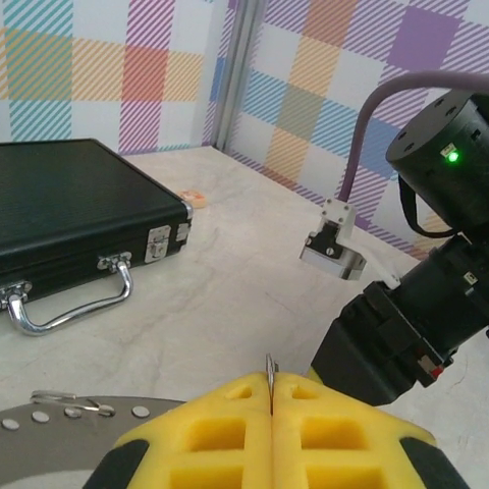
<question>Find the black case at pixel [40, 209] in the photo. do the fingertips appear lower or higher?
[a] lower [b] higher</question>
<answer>[a]</answer>
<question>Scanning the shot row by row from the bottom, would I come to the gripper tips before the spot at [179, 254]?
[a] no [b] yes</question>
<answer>[b]</answer>
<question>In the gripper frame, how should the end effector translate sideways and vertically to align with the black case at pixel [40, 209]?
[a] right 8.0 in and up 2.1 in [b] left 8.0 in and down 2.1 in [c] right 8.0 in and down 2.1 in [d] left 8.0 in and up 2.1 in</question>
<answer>[b]</answer>
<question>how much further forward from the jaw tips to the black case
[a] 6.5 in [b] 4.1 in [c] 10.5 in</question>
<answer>[c]</answer>
